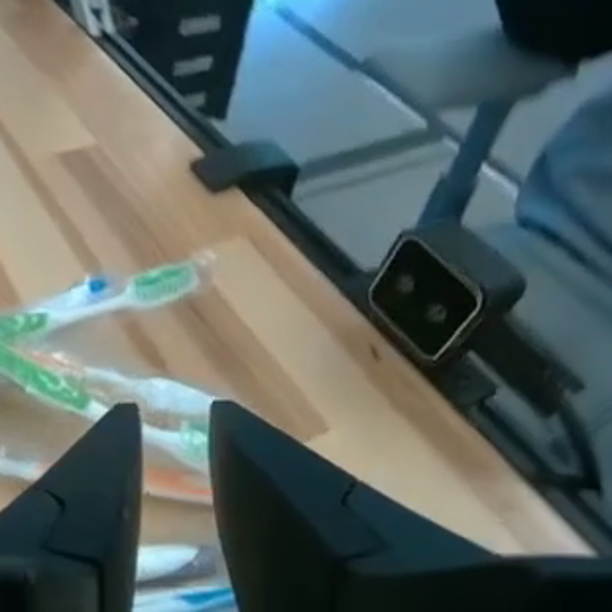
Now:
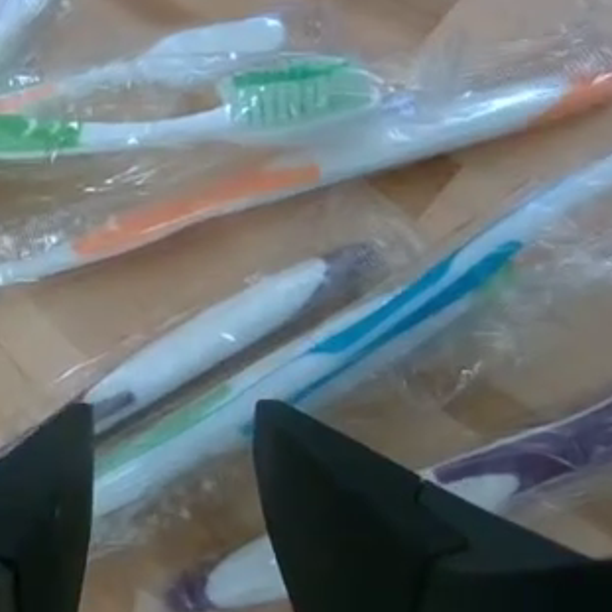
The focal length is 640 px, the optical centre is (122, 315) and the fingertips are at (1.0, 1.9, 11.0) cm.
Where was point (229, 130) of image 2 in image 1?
[177, 448]
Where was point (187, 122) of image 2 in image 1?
[157, 434]
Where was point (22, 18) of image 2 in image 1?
[75, 317]
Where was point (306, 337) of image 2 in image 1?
[177, 588]
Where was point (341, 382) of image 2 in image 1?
out of view
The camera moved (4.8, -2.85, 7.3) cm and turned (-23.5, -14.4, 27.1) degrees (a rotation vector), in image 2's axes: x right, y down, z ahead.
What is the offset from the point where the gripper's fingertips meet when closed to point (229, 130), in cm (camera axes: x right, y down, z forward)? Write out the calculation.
Same point in image 1: (177, 448)
Lens distortion: small
Corrected for the turn = (177, 448) rotated by (23.5, 14.4, -27.1) degrees = (339, 107)
Shift in x = 339 - 229 = 110 px
Pixels from centre = 339 - 122 = 217 px
Depth = (focal length * move right - pixels from centre * move ahead) / shift = (640 * 4.8 - 217 * 7.3) / 110 = (3072 - 1584.1) / 110 = 1487.9 / 110 = 13.5 cm
Right of the camera = (x - centre x) * depth / focal length = (229 - 122) * 13.5 / 640 = 2.3 cm
Down from the camera = (y - centre y) * depth / focal length = (130 - 315) * 13.5 / 640 = -3.9 cm
From the fingertips = (right, down, depth) - fingertips = (2.3, -3.9, 13.5) - (1.0, 1.9, 11.0) = (1.3, -5.8, 2.5) cm
Would closing now pinch that exact spot? no
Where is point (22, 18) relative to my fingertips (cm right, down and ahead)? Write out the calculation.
Same point in image 1: (75, 317)
Lens distortion: small
Corrected for the turn = (75, 317) rotated by (23.5, 14.4, -27.1) degrees = (176, 31)
Shift in x = 176 - 22 = 154 px
Pixels from centre = 176 - 122 = 54 px
Depth = (focal length * move right - pixels from centre * move ahead) / shift = (640 * 4.8 - 54 * 7.3) / 154 = (3072 - 394.2) / 154 = 2677.8 / 154 = 17.4 cm
Right of the camera = (x - centre x) * depth / focal length = (22 - 122) * 17.4 / 640 = -2.7 cm
Down from the camera = (y - centre y) * depth / focal length = (18 - 315) * 17.4 / 640 = -8.1 cm
From the fingertips = (right, down, depth) - fingertips = (-2.7, -8.1, 17.4) - (1.0, 1.9, 11.0) = (-3.7, -10.0, 6.4) cm
Would closing now pinch that exact spot? no
